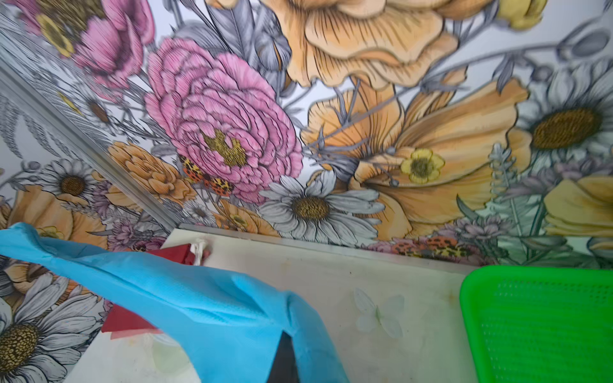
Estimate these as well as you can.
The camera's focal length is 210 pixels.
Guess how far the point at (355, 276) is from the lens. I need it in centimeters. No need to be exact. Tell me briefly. Around 51 cm.
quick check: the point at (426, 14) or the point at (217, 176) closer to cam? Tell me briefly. The point at (426, 14).
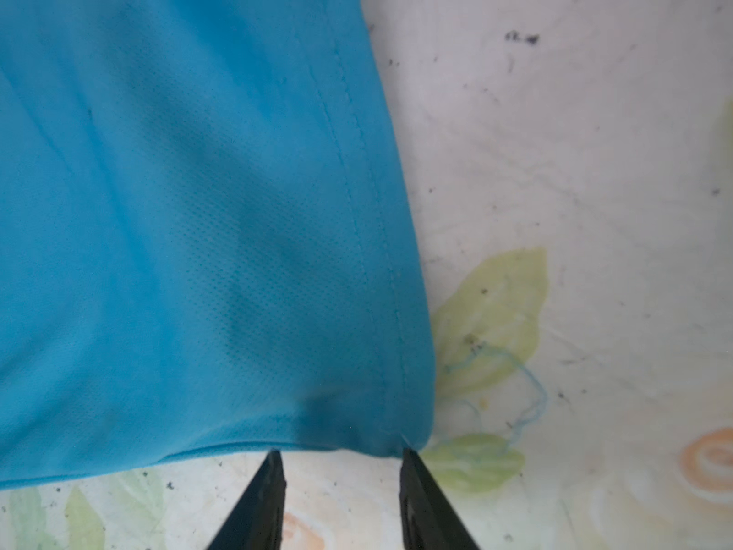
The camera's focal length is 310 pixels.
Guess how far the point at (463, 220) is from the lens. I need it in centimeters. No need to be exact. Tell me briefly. Around 10 cm.
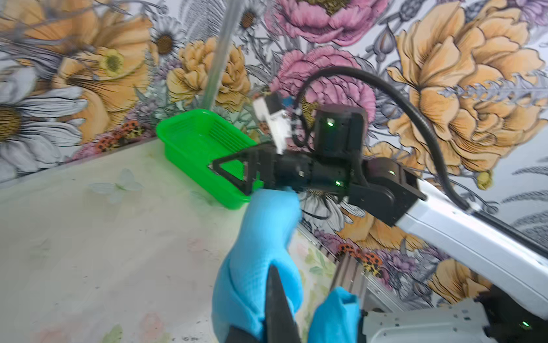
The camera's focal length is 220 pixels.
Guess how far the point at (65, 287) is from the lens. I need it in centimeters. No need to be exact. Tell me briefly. Around 40 cm.
